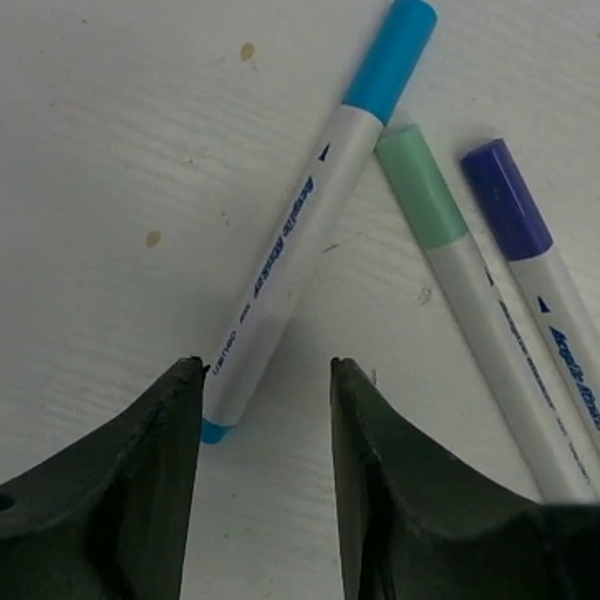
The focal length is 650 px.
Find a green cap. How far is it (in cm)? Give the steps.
Location: (421, 186)
Edges: (391, 132), (448, 244)
Size in pixels = sqrt((448 - 391)^2 + (244 - 132)^2) = 126 px
Actual size ≈ 3.1 cm
Depth = focal length * actual size / size in pixels = 650 * 3.1 / 126 = 16.0 cm
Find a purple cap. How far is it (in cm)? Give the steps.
Location: (504, 198)
Edges: (478, 148), (533, 257)
Size in pixels = sqrt((533 - 478)^2 + (257 - 148)^2) = 122 px
Actual size ≈ 3.1 cm
Depth = focal length * actual size / size in pixels = 650 * 3.1 / 122 = 16.5 cm
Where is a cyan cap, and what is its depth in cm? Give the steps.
Location: (393, 58)
Edges: (371, 46), (414, 68)
Size in pixels = sqrt((414 - 371)^2 + (68 - 46)^2) = 48 px
Actual size ≈ 1.2 cm
Depth = focal length * actual size / size in pixels = 650 * 1.2 / 48 = 16.2 cm
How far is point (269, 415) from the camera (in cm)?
17.3
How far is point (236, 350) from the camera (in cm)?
16.9
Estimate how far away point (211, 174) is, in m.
0.166
